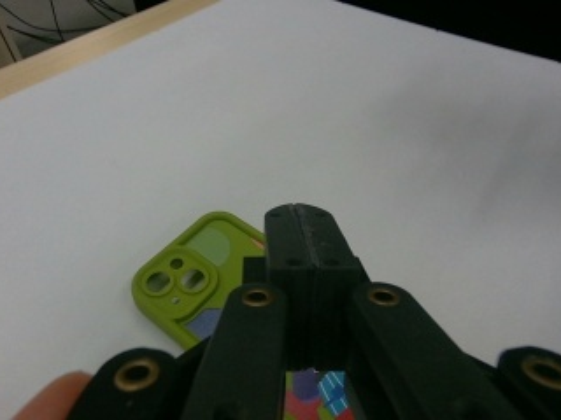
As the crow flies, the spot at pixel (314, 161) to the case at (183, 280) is 6 inches.
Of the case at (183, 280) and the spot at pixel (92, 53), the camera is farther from the spot at pixel (92, 53).
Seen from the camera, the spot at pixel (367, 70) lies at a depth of 16 inches.
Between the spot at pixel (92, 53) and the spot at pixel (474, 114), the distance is 16 inches.
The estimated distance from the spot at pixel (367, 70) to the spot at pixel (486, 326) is 11 inches.
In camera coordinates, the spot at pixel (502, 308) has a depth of 9 inches.
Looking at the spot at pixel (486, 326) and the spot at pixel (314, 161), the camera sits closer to the spot at pixel (486, 326).
